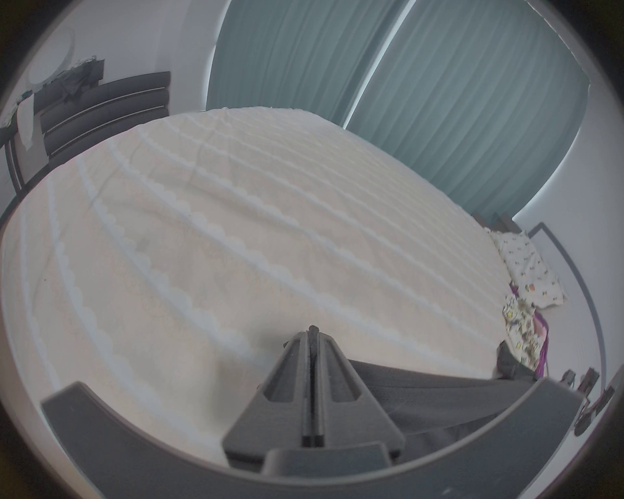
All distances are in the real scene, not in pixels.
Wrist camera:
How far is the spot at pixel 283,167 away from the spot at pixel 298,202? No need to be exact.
About 0.11m.
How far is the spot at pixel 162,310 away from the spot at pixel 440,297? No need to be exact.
About 0.37m.
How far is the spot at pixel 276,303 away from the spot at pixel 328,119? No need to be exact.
About 1.51m.
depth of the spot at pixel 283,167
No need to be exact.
About 0.31m.
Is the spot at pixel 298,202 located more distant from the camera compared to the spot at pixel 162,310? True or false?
True.
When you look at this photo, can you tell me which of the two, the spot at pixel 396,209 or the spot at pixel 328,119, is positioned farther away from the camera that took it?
The spot at pixel 328,119.
